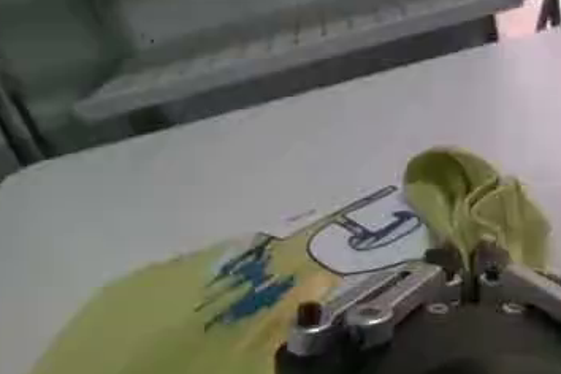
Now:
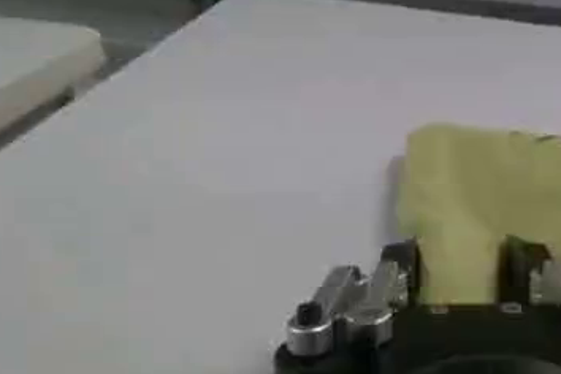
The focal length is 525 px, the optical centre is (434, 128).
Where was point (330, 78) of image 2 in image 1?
[77, 245]
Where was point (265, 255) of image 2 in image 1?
out of view
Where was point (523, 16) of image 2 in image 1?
[385, 52]
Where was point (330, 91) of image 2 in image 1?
[71, 262]
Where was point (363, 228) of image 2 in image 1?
out of view
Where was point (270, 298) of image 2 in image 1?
out of view
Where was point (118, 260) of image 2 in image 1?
out of view
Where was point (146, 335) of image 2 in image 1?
out of view
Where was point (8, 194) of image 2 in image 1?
out of view
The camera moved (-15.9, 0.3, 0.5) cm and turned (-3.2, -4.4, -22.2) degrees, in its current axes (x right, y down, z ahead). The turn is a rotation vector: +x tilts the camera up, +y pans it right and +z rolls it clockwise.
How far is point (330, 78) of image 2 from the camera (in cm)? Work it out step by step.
Same point in image 1: (77, 245)
Lens distortion: small
Corrected for the turn = (77, 245) rotated by (3.2, 4.4, 22.2) degrees = (122, 82)
Shift in x = 122 − 330 = -208 px
Pixels from centre = 122 − 434 = -312 px
Depth = (focal length × move right − pixels from centre × move ahead) ÷ shift = (525 × (-15.9) − (-312) × 0.5) ÷ (-208) = (-8347.5 − (-156)) ÷ (-208) = -8191.5 ÷ (-208) = 39.4 cm
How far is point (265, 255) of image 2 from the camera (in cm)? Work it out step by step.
Same point in image 1: out of view, so can't triangulate
Depth by eye ≈ 22.0 cm
